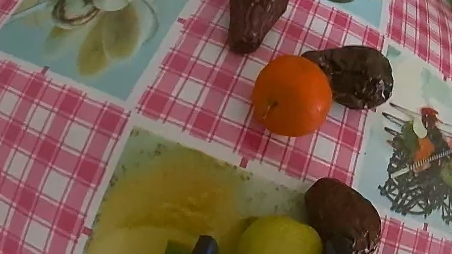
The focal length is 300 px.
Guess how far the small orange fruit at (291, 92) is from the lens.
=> ~130 mm
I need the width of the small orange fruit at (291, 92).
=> ~37 mm
